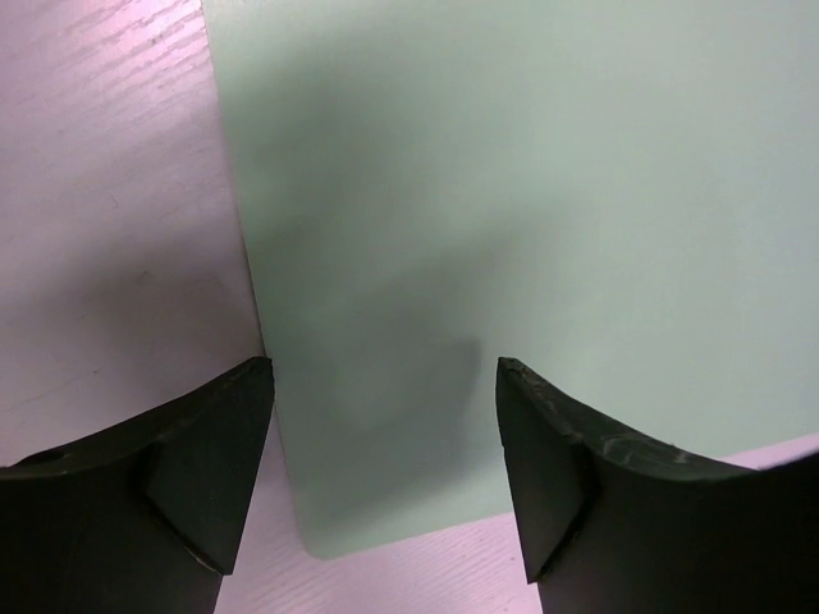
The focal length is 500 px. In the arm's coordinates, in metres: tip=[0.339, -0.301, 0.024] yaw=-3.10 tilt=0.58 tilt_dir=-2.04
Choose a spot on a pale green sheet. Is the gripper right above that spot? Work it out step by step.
Pale green sheet: pixel (570, 186)
Where the gripper would land: (373, 353)
Gap right in the image ≈ 0.062 m
Gap up in the image ≈ 0.049 m
Image right, in the arm's axes = (cos(yaw), sin(yaw)) = (cos(-3.10), sin(-3.10)) = (-0.999, -0.042)
Image up, in the arm's axes = (-sin(yaw), cos(yaw)) = (0.042, -0.999)
Move = gap right × image right + gap up × image up = 0.062 × (-0.999, -0.042) + 0.049 × (0.042, -0.999) = (-0.060, -0.052) m
Target = tip + move = (0.339, -0.301) + (-0.060, -0.052) = (0.279, -0.353) m
Length of the move = √((-0.060)² + (-0.052)²) = 0.079 m
Lined up (within 0.02 m)? 0.079 ≥ 0.02, so no
